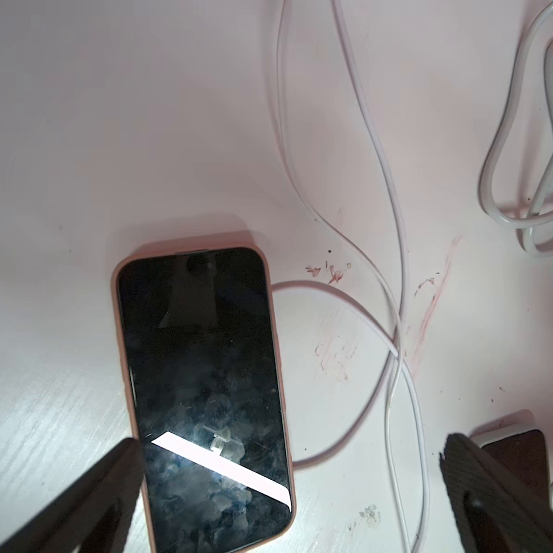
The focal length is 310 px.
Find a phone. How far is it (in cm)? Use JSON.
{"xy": [193, 300], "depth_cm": 15.1}
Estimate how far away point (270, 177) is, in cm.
17.9
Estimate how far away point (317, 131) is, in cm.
18.9
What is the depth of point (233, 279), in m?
0.157
